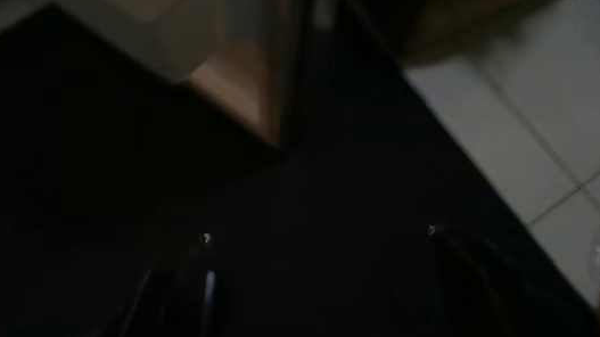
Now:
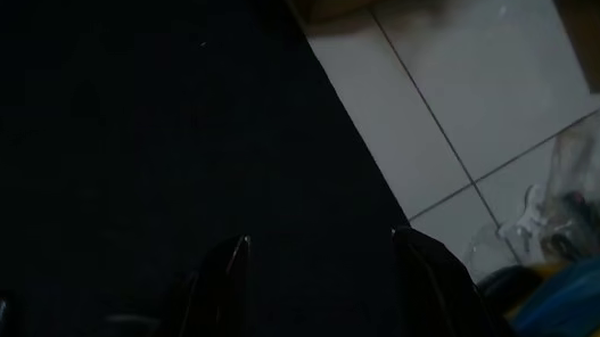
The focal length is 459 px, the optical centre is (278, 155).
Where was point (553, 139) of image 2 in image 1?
out of view
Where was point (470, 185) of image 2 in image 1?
[578, 189]
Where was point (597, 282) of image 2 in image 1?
out of view
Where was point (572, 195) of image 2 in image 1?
out of view
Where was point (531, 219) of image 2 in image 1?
out of view
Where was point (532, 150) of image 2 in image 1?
out of view
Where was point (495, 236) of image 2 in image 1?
out of view
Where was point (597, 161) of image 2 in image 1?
out of view
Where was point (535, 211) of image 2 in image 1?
out of view
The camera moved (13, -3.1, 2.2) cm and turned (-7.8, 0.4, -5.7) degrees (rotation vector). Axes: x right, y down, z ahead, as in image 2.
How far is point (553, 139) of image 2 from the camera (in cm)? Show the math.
Match in image 1: out of view, so can't triangulate
Depth by eye ≈ 51.8 cm
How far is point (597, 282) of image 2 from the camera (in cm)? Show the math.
Match in image 1: out of view, so can't triangulate
Depth by eye ≈ 32.1 cm
